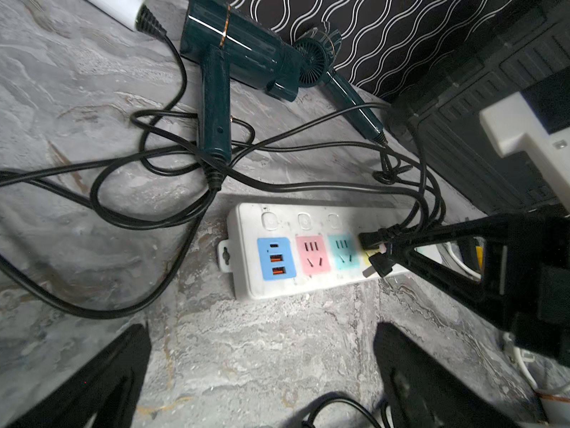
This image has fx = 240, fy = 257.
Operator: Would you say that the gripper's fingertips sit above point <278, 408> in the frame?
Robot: Yes.
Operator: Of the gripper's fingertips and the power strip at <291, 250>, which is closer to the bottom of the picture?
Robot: The gripper's fingertips are nearer the bottom of the picture than the power strip at <291, 250>.
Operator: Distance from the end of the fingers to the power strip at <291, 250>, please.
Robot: The gap between the jaw tips and the power strip at <291, 250> is about 12.4 centimetres.
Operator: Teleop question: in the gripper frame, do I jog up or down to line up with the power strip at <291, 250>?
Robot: In gripper coordinates, pointing straight at the power strip at <291, 250> requires the gripper to move down.
